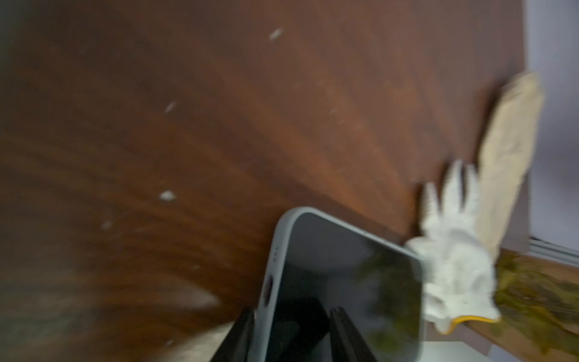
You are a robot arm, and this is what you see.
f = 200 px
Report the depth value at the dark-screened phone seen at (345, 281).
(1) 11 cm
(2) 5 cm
1
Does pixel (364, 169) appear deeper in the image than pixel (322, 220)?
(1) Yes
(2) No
1
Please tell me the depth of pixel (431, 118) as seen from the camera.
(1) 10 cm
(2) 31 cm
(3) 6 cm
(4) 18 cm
4
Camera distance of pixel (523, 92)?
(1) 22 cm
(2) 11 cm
1
